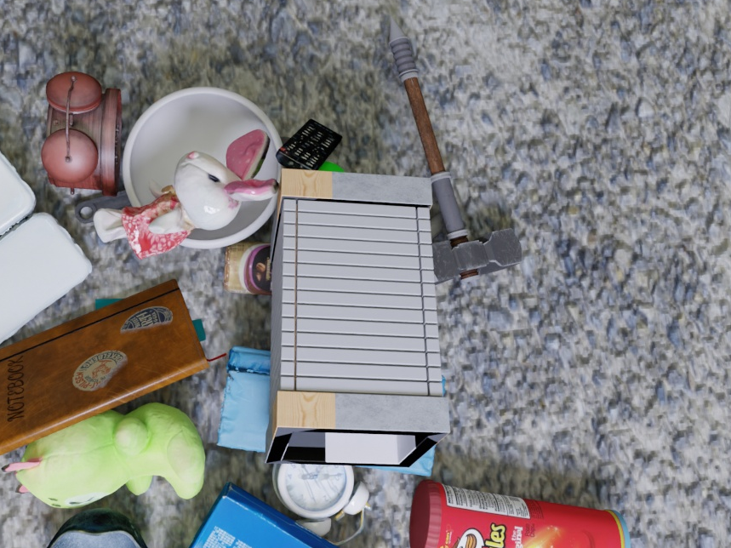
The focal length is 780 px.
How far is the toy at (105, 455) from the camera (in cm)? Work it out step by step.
Edge pixels: (5, 469), (204, 451)
Physical size ≈ 20.4 cm
Size in pixels = √((204 − 5)² + (469 − 451)²) = 200 px
Depth = focal length × physical size ÷ size in pixels = 780 × 20.4 ÷ 200 = 79.6 cm
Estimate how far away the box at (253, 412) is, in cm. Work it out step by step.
Edge pixels: (220, 417), (434, 448)
Physical size ≈ 23.3 cm
Size in pixels = √((434 − 220)² + (448 − 417)²) = 216 px
Depth = focal length × physical size ÷ size in pixels = 780 × 23.3 ÷ 216 = 84.1 cm
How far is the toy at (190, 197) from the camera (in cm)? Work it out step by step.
Edge pixels: (92, 220), (268, 144)
Physical size ≈ 19.3 cm
Size in pixels = √((268 − 92)² + (220 − 144)²) = 192 px
Depth = focal length × physical size ÷ size in pixels = 780 × 19.3 ÷ 192 = 78.4 cm
